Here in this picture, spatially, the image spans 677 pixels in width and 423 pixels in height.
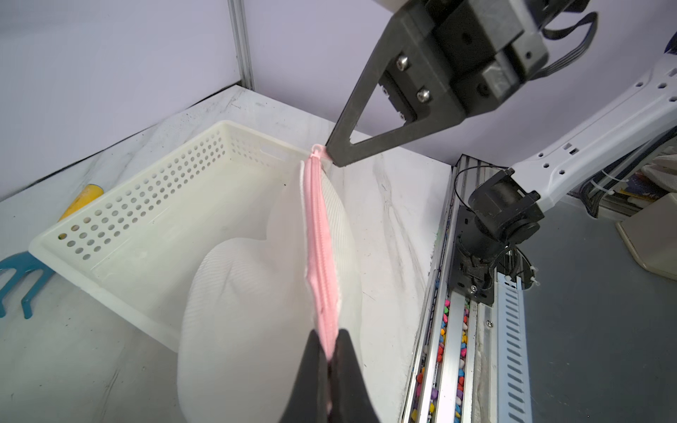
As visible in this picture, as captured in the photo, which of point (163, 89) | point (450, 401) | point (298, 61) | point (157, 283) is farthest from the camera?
point (298, 61)

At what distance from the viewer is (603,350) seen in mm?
362

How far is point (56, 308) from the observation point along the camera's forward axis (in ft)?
1.04

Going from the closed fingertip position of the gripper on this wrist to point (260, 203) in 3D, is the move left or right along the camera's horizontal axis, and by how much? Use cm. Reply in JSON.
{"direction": "left", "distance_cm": 14.4}

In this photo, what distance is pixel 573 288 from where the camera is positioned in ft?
1.40

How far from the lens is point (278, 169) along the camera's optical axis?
50.7cm

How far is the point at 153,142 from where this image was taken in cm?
55.4

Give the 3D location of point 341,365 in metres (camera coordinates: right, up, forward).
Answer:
(0.002, -0.045, 0.073)

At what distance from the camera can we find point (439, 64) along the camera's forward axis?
13.0 centimetres

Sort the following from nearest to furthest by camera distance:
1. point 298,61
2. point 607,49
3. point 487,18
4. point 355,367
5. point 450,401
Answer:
point 355,367, point 487,18, point 450,401, point 607,49, point 298,61

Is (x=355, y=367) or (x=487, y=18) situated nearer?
(x=355, y=367)

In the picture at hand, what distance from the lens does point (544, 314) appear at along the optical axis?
0.39 m

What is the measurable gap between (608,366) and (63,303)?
2.543 feet

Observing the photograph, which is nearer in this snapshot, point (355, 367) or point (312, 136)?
point (355, 367)

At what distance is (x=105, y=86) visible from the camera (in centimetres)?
48.2

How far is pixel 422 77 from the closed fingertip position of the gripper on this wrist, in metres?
0.13

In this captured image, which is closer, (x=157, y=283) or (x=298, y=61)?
(x=157, y=283)

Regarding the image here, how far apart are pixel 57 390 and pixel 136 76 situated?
0.55m

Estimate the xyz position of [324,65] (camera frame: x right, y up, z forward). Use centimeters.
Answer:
(-2.3, 38.1, 67.7)

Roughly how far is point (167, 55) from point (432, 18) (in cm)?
67.5

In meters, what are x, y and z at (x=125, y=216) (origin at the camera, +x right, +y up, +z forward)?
(-0.325, -0.013, 0.372)

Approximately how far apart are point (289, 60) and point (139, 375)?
75.1 cm

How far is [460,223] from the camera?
492 mm

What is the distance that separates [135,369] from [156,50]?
0.60 m

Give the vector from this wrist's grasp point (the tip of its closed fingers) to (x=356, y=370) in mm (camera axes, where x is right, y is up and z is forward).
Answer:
(7, 5, -24)

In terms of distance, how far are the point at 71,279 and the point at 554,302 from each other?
27.05 inches

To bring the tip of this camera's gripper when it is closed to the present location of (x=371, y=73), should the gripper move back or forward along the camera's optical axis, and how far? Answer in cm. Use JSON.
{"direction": "forward", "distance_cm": 4.1}
